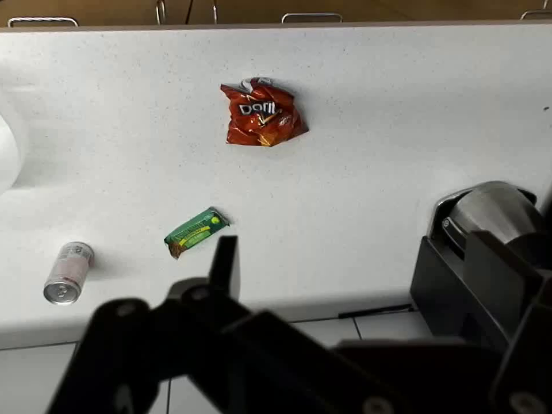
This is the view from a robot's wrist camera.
What is the depth value of the green snack bar? Tell me briefly.
Maybe 0.755 metres.

